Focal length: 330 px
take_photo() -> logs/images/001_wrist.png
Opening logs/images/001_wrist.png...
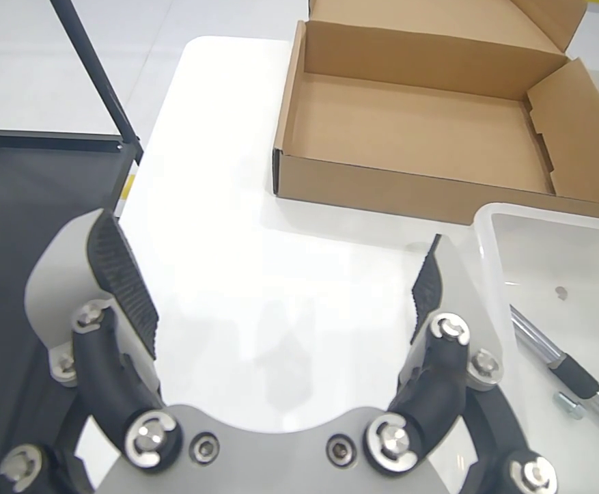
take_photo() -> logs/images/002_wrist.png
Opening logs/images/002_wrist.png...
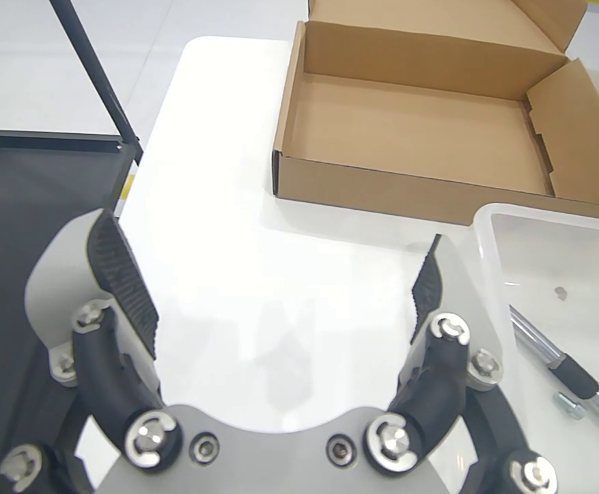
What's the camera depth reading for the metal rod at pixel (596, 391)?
10.6 inches
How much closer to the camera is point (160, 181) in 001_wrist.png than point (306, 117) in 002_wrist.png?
2.3 inches
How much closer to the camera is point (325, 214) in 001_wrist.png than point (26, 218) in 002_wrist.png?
7.0 inches
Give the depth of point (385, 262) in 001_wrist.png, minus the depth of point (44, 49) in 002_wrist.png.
-40.3 inches
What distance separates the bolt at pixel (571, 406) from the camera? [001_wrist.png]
10.6 inches
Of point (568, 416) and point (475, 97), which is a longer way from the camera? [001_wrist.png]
point (475, 97)
